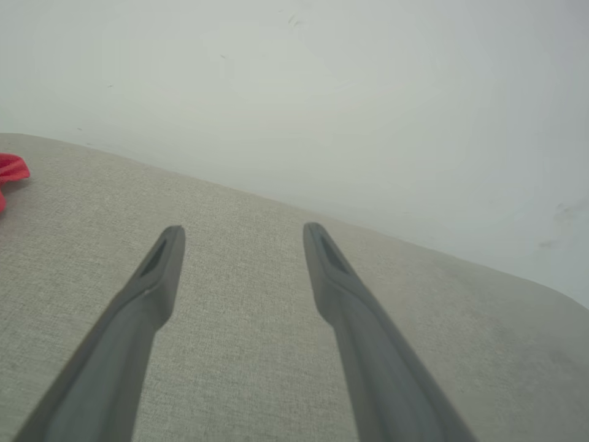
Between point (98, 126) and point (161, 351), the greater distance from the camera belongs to point (98, 126).
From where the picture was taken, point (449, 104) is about 614 mm away.
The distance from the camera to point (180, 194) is 396 mm.
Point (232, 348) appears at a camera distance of 238 mm.
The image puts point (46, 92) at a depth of 556 mm.
